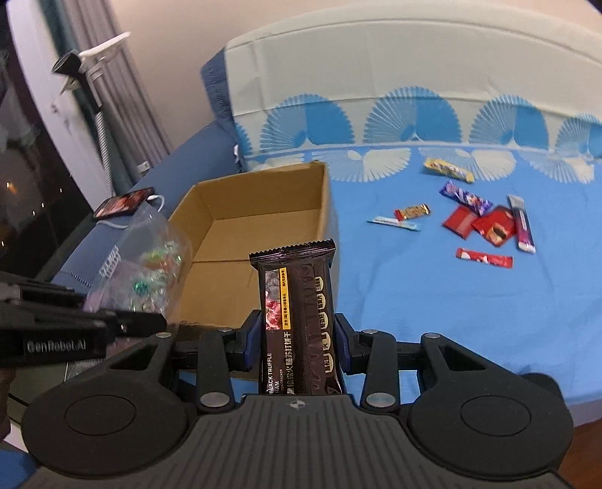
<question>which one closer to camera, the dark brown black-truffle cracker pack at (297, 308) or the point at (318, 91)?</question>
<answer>Looks like the dark brown black-truffle cracker pack at (297, 308).</answer>
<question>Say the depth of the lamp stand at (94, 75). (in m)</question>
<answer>I'd say 0.60 metres.</answer>
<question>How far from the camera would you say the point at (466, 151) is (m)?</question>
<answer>Approximately 0.63 metres.</answer>
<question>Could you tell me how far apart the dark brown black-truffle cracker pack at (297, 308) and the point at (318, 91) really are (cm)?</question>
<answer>My estimate is 71 centimetres.</answer>
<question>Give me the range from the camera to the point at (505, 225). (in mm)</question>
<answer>436 millimetres, roughly.</answer>
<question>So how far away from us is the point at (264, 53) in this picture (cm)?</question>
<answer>Maybe 64 centimetres.</answer>
